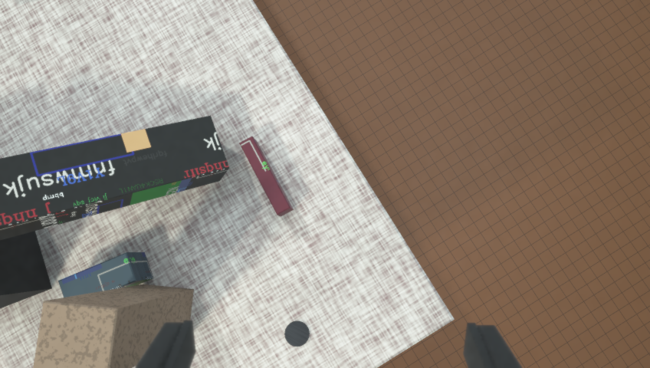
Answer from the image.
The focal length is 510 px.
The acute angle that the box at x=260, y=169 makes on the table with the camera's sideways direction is 62°.
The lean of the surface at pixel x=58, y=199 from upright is 62°.
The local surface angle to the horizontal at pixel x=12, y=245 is 90°.
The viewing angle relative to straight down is 8°.
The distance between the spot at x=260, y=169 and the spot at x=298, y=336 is 13.1 cm.
